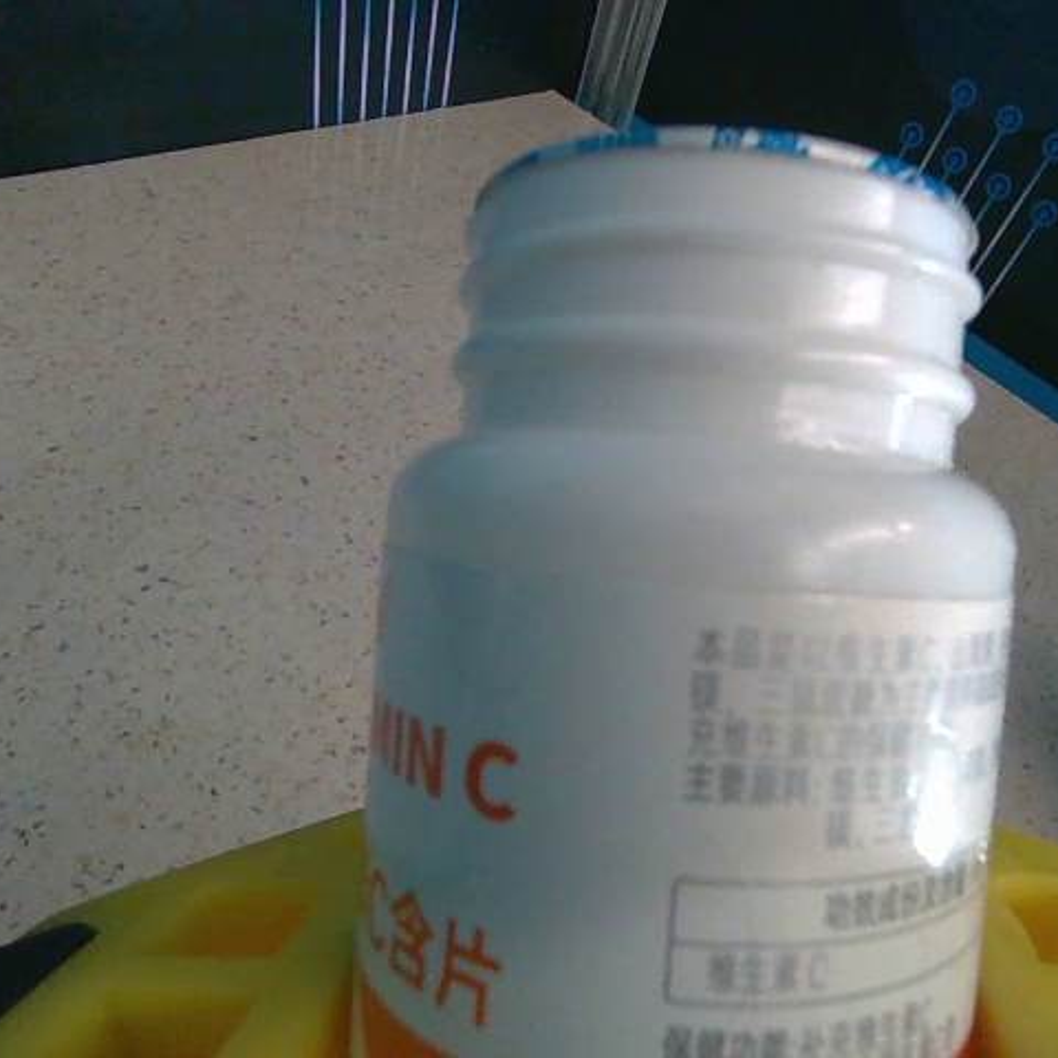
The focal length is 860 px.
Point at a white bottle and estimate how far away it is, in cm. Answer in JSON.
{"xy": [691, 671], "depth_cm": 4.8}
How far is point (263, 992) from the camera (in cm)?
5.6
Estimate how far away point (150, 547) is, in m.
0.315
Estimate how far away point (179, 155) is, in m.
0.487
